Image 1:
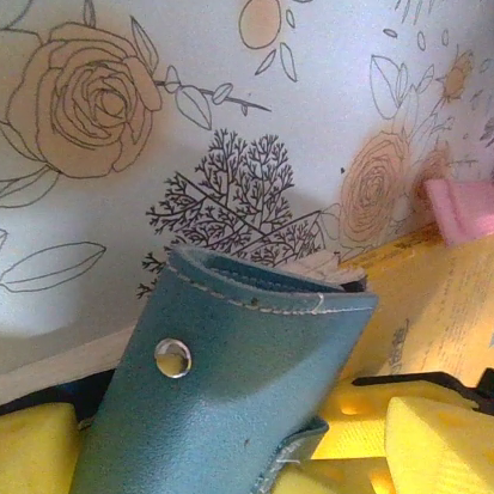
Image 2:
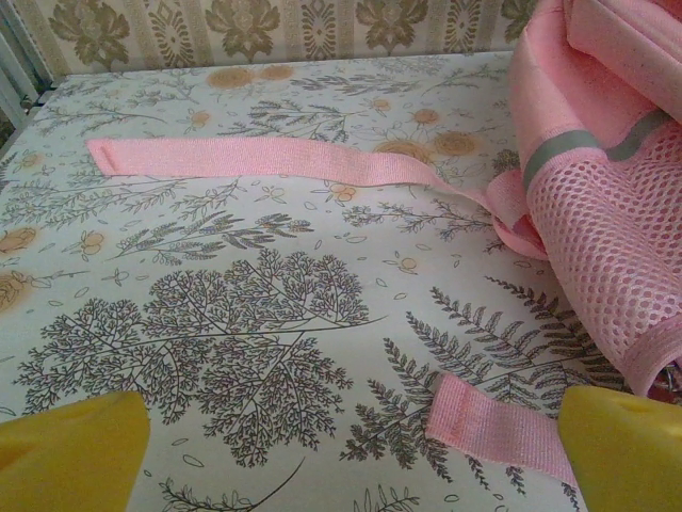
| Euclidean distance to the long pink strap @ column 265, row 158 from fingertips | 19.6 cm |
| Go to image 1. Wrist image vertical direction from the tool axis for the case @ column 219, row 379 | Up |
